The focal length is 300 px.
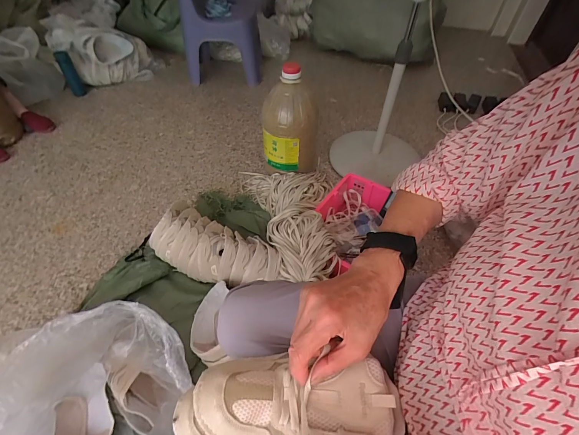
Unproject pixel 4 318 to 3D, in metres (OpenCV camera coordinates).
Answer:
(-0.762, 0.270, 0.798)

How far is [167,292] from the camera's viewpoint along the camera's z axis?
2.760ft

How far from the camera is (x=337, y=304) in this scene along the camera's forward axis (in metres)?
0.28

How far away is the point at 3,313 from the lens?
0.81 meters

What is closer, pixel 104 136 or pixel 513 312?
pixel 513 312

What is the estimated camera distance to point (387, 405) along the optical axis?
29.1 centimetres

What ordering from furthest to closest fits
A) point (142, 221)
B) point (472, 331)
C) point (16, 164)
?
1. point (16, 164)
2. point (142, 221)
3. point (472, 331)

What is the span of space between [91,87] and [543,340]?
1791 millimetres

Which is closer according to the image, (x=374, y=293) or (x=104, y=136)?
(x=374, y=293)

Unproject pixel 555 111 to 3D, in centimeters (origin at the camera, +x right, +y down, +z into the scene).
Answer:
(22.5, -9.0, 25.2)

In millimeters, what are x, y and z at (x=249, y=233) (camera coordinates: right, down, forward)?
(-133, 54, 1001)

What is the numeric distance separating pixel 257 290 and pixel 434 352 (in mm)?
230

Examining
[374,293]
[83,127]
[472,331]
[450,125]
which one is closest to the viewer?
[472,331]

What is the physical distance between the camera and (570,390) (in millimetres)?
185

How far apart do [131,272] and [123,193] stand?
1.268ft

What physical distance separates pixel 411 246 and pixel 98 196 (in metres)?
1.11

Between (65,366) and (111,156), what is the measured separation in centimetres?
92.4

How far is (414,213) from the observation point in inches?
14.23

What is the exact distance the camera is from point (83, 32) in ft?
4.18

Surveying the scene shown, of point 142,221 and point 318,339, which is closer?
point 318,339

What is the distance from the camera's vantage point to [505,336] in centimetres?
22.6

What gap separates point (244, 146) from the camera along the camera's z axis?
1394mm

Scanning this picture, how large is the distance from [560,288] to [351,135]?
1536 millimetres
